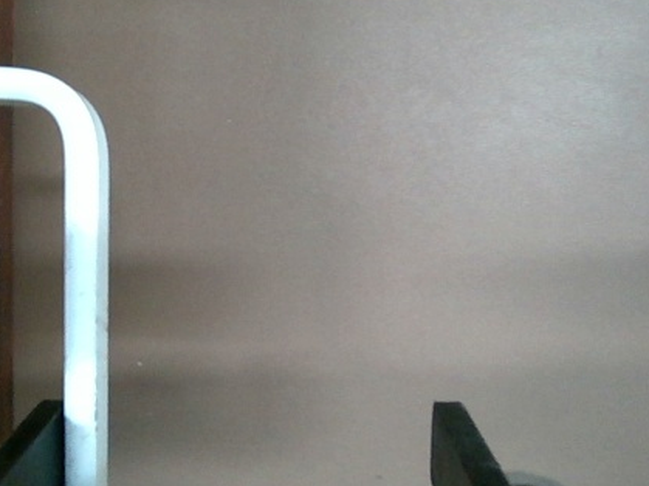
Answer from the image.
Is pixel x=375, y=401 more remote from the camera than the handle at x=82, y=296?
Yes
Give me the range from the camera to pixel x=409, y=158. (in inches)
Roughly 11.2 in
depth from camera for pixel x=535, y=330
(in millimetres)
Roughly 295 mm
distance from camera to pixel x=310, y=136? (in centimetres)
Roughly 28.1 cm
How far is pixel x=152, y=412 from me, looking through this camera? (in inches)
Roughly 11.4 in
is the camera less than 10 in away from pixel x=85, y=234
Yes
